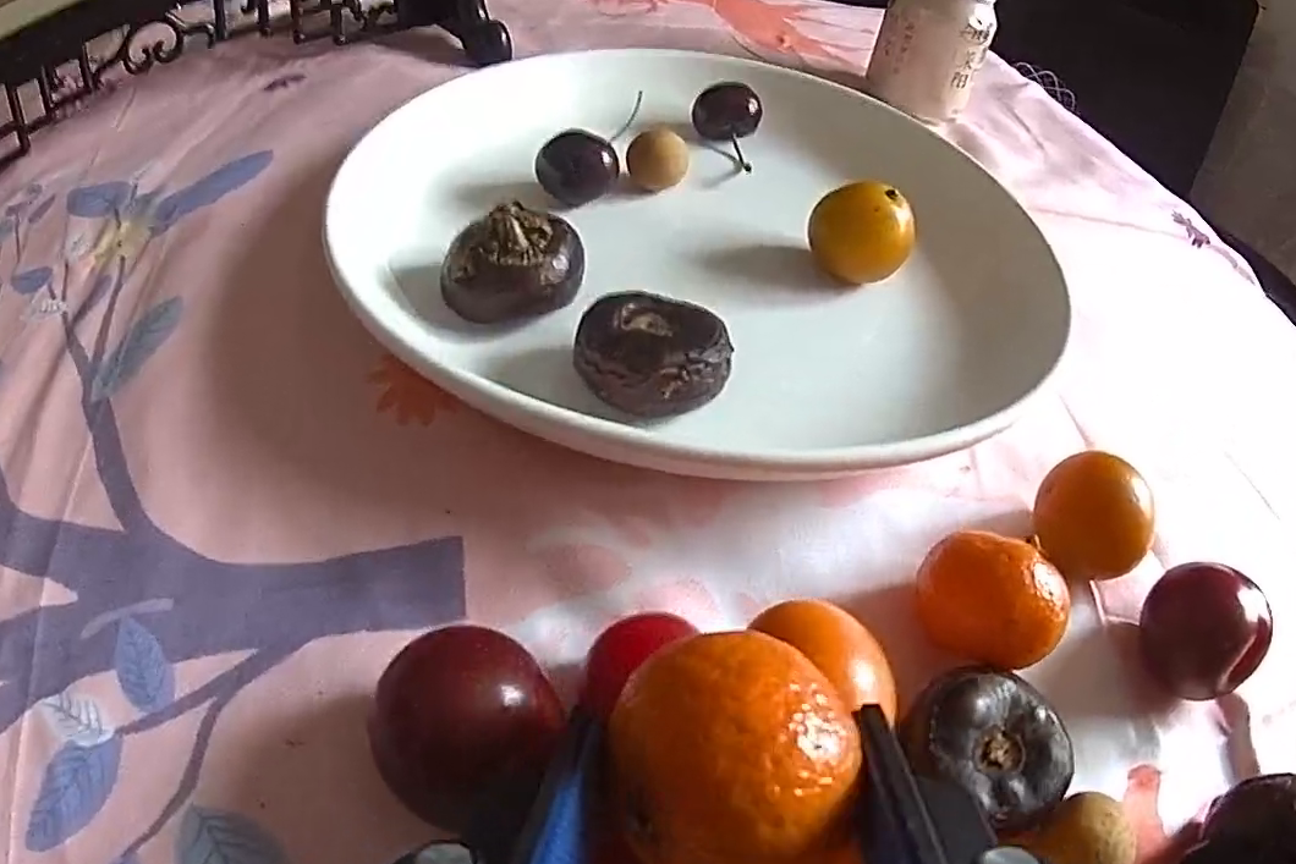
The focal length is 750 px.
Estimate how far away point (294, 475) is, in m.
0.175
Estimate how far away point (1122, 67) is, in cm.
102.3
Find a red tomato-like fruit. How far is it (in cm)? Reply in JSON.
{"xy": [468, 717], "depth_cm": 12.0}
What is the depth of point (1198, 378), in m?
0.283
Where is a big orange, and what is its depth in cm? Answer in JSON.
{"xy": [734, 746], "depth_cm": 9.8}
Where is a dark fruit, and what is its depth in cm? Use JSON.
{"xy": [978, 728], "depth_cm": 15.0}
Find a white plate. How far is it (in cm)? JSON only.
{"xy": [896, 370], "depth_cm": 23.4}
